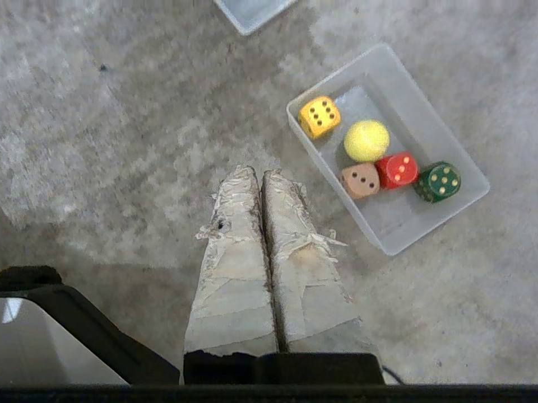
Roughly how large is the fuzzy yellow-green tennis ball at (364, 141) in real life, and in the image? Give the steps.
Physical span ~ 6.4 cm
Endpoints: (344, 141), (389, 141)
Apparent span = 389 - 344 = 45 px
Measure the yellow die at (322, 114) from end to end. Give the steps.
Physical span ~ 5.7 cm
Endpoints: (301, 126), (336, 107)
Apparent span = sqrt((336 - 301)**2 + (126 - 107)**2) = 40 px
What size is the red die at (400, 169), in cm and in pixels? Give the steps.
Physical span ~ 5.6 cm
Endpoints: (379, 176), (416, 164)
Apparent span = sqrt((416 - 379)**2 + (176 - 164)**2) = 39 px
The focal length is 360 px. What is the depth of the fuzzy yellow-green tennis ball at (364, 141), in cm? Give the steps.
Depth = focal length * physical span / apparent span = 360 * 6.4 / 45 = 51.2 cm
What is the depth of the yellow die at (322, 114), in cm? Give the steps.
Depth = focal length * physical span / apparent span = 360 * 5.7 / 40 = 51.3 cm
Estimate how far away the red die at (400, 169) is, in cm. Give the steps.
Depth = focal length * physical span / apparent span = 360 * 5.6 / 39 = 51.7 cm
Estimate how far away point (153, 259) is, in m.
0.602
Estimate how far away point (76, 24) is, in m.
0.629
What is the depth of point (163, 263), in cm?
60.0
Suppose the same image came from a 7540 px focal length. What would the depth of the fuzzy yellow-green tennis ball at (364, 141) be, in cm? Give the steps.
Depth = focal length * physical span / apparent span = 7540 * 6.4 / 45 = 1072.4 cm
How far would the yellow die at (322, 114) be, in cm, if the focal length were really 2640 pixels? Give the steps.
Depth = focal length * physical span / apparent span = 2640 * 5.7 / 40 = 376.2 cm
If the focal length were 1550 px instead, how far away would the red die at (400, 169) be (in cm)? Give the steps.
Depth = focal length * physical span / apparent span = 1550 * 5.6 / 39 = 222.6 cm
